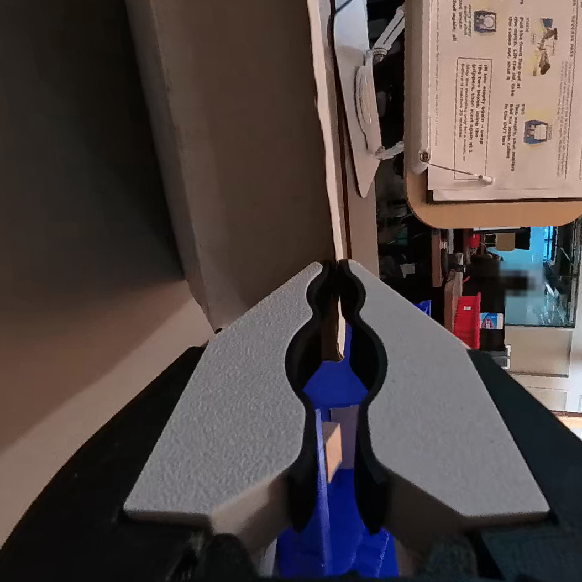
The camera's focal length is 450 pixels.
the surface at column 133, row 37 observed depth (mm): 209
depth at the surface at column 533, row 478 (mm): 64
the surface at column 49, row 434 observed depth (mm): 190
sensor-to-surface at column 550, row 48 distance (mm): 478
